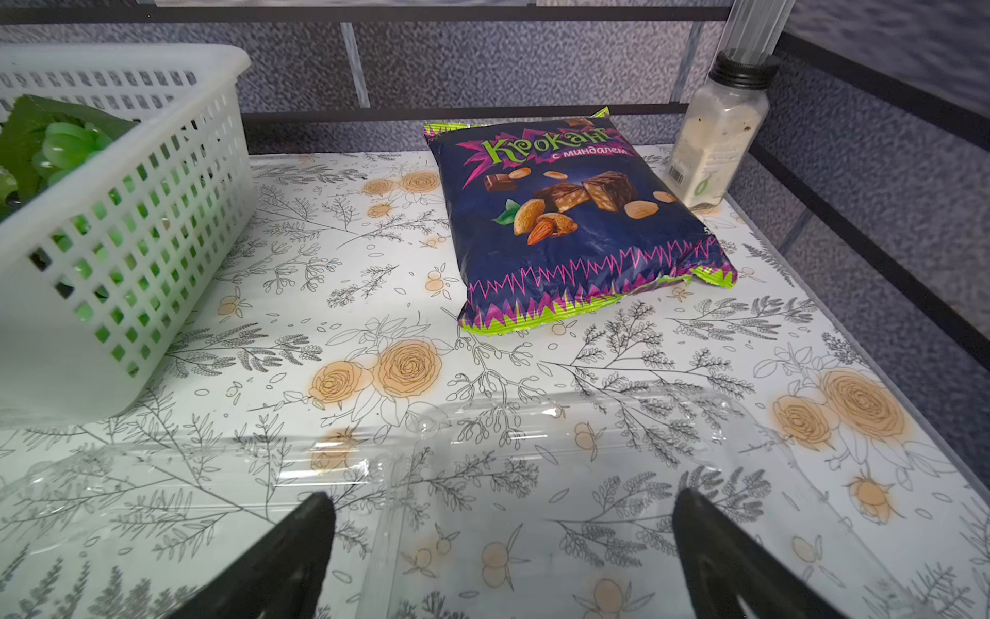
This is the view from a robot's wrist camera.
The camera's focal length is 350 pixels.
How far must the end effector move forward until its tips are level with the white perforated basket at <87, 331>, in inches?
2.7 in
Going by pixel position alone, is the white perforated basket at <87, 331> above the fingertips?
yes
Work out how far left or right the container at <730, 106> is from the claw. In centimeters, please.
right 17.4 cm
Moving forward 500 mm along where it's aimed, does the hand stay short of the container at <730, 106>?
no
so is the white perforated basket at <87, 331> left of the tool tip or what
yes
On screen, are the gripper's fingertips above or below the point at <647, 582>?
above
